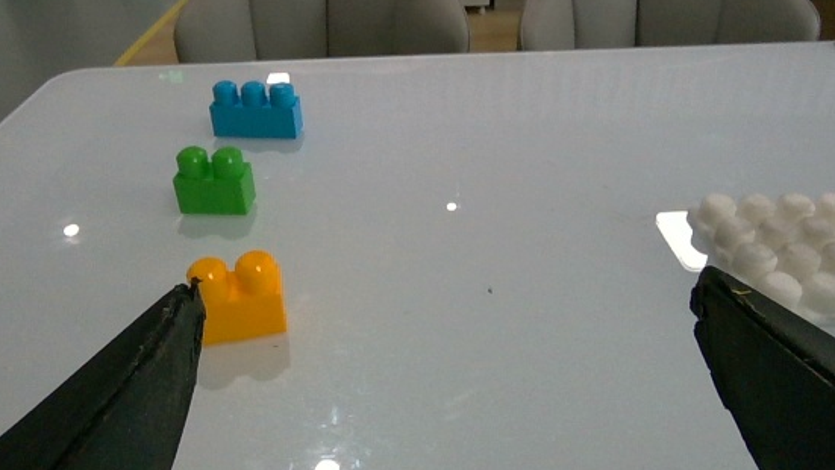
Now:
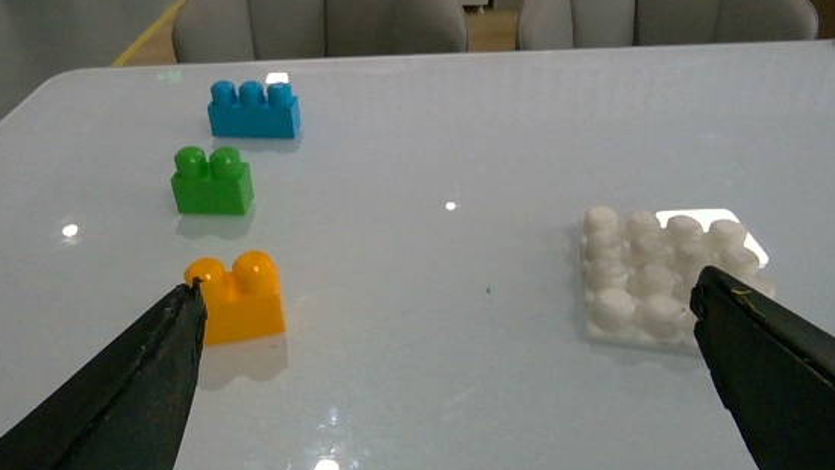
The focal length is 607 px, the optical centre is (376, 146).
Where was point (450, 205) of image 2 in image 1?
[451, 206]
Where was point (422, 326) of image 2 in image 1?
[423, 326]
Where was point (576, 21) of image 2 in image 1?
[578, 22]
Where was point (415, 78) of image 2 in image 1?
[417, 78]
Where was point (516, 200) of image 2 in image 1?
[517, 201]
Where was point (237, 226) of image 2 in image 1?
[239, 226]
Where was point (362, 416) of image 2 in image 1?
[364, 415]
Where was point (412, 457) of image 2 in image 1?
[414, 456]
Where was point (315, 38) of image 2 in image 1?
[317, 39]
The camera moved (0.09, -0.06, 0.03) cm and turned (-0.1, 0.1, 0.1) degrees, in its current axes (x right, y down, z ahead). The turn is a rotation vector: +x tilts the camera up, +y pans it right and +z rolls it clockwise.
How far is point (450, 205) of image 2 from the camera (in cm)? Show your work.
In image 1: (451, 206)
Lens distortion: small
Without the rotation = (451, 206) rotated by (0.1, -0.1, -0.1) degrees = (450, 205)
Parallax in x = 450 − 450 = 0 px, too small to triangulate
Depth by eye ≈ 56.0 cm
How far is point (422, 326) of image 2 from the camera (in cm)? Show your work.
In image 1: (423, 326)
Lens distortion: small
Without the rotation = (423, 326) rotated by (0.1, -0.1, -0.1) degrees = (422, 325)
Parallax in y = 325 − 326 = -1 px, too small to triangulate
Depth by eye ≈ 43.0 cm
